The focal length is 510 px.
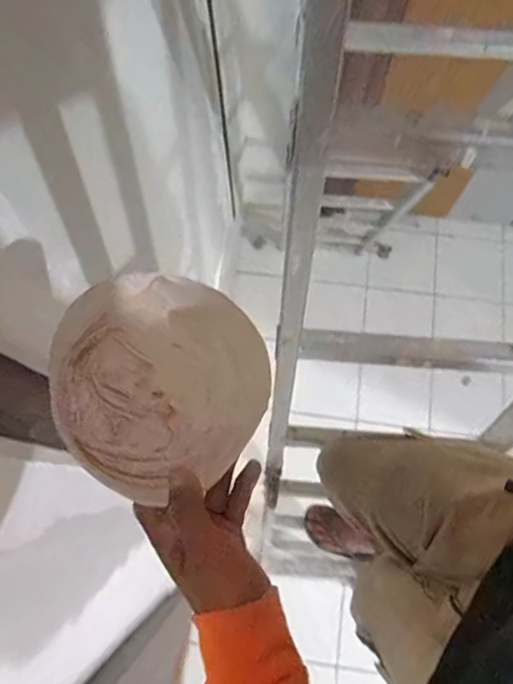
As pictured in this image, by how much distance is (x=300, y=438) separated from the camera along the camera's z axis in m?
0.81

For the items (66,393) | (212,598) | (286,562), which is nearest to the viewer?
(212,598)

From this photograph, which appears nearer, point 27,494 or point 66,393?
point 66,393

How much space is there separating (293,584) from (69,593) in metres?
1.38

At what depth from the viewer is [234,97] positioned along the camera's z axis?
5.622 ft

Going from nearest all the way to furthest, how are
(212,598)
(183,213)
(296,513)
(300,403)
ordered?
(212,598) → (183,213) → (296,513) → (300,403)

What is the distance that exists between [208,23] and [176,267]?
0.53m

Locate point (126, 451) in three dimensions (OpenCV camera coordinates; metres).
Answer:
(-0.103, 0.086, 0.403)

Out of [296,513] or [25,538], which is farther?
[296,513]

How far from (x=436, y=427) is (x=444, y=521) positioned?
5.202 feet

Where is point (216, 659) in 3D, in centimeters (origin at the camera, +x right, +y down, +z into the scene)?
(-2.5, 19.7, 31.6)

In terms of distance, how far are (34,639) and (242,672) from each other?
485 mm

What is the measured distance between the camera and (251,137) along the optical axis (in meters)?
1.86

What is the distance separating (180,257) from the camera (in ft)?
4.10

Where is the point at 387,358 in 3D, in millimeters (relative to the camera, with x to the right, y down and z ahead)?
(149, 19, 580)

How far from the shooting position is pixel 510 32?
69.8 cm

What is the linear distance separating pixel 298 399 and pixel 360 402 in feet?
0.84

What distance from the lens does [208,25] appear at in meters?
1.05

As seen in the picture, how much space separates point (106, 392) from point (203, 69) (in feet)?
3.10

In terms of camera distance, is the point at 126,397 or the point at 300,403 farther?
the point at 300,403

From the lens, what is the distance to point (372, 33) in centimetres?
72.7

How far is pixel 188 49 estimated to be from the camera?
1004 millimetres

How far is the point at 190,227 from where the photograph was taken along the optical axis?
1.23 meters
